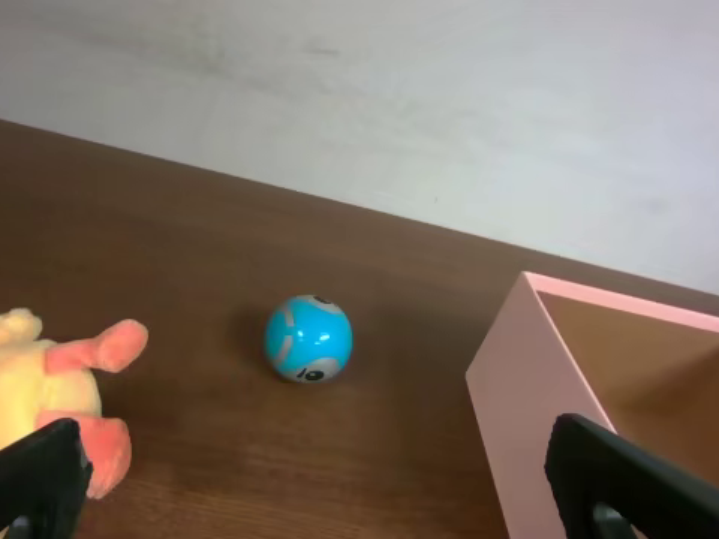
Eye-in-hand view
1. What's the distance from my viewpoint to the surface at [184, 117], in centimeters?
56.5 cm
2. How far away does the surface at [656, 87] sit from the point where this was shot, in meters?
0.567 m
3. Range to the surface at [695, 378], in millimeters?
385 mm
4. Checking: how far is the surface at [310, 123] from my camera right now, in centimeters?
57.5 cm
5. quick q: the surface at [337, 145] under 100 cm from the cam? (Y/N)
Y
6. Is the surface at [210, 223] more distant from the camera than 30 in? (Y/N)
N
